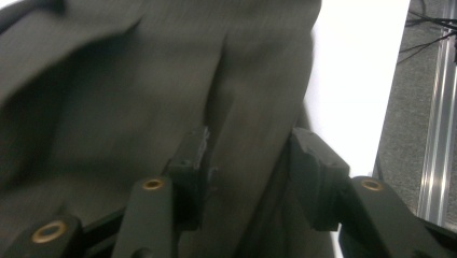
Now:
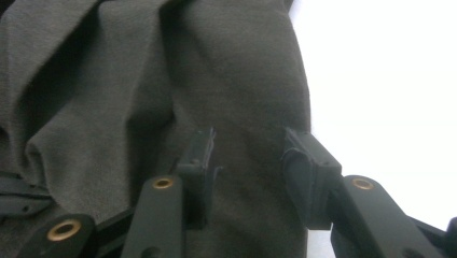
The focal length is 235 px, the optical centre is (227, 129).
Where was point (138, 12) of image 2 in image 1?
out of view
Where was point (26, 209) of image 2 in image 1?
out of view
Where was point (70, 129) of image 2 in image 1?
out of view
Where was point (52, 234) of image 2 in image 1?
on the gripper
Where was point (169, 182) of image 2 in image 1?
on the gripper
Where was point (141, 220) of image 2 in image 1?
on the gripper
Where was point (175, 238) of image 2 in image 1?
on the gripper
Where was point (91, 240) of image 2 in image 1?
on the gripper
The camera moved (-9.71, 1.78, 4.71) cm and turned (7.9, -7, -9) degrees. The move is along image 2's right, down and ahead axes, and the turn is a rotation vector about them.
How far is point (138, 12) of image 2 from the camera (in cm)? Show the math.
In image 1: out of view, so can't triangulate
Depth by eye ≈ 15.2 cm
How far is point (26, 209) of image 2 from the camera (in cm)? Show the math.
In image 1: out of view, so can't triangulate
Depth by eye ≈ 16.9 cm
